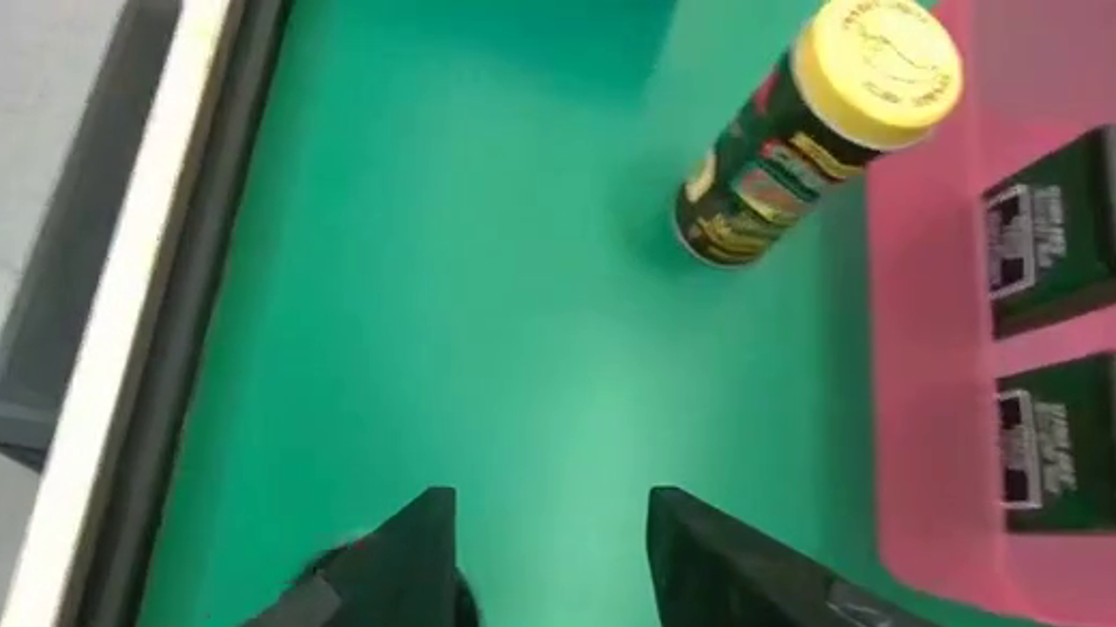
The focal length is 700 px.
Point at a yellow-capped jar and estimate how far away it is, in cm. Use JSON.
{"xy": [859, 93], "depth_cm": 20.0}
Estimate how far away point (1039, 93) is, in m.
0.324
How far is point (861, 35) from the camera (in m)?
0.205
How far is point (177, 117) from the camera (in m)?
0.266
